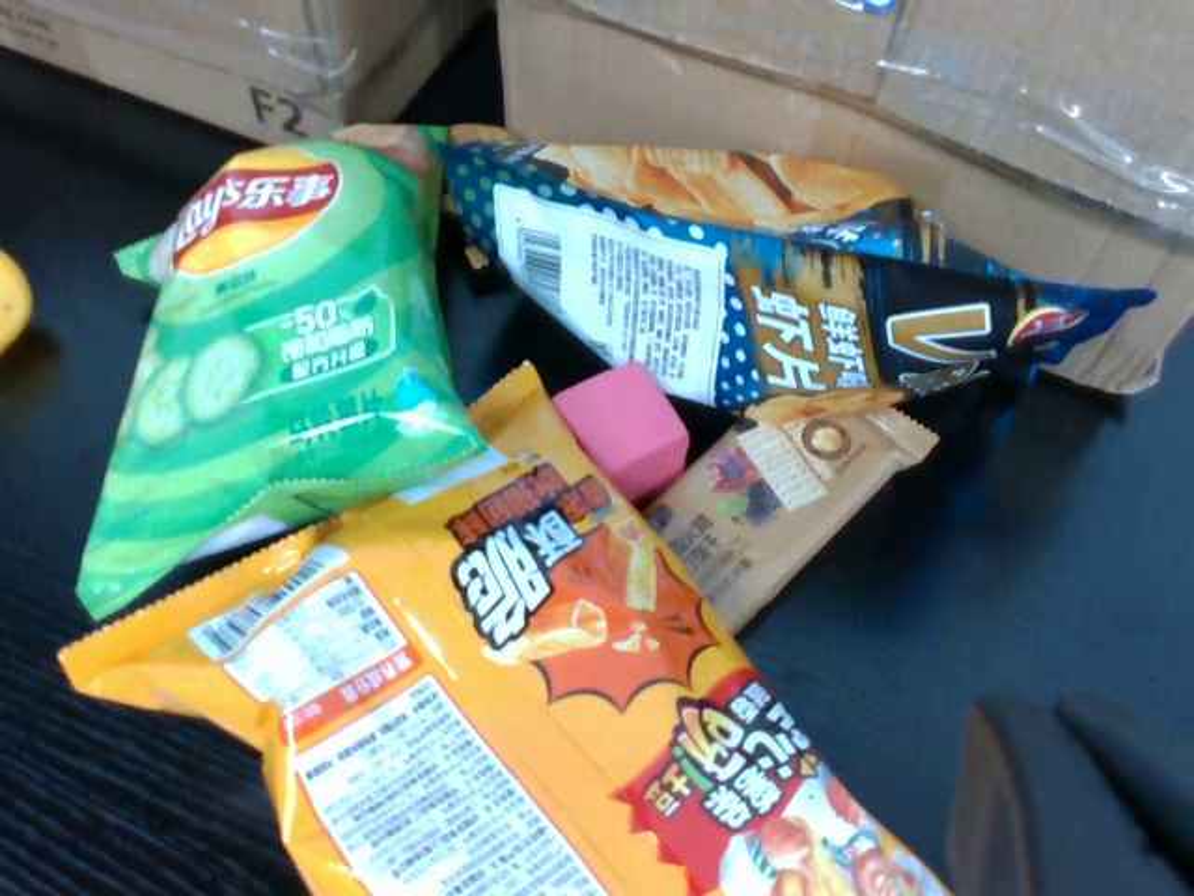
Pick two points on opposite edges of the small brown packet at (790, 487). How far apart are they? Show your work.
Physical span ≈ 5.3 cm
Edges: (733, 426), (833, 532)
Span in the image = √((833 - 733)² + (532 - 426)²) = 146 px
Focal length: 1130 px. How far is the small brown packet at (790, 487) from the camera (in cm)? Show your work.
Distance = focal length × physical span / span in the image = 1130 × 5.3 / 146 = 41.0 cm
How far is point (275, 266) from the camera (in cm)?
36.9
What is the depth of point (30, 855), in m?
0.35
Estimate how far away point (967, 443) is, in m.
0.44
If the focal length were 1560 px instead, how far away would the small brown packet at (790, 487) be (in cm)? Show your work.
Distance = focal length × physical span / span in the image = 1560 × 5.3 / 146 = 56.6 cm
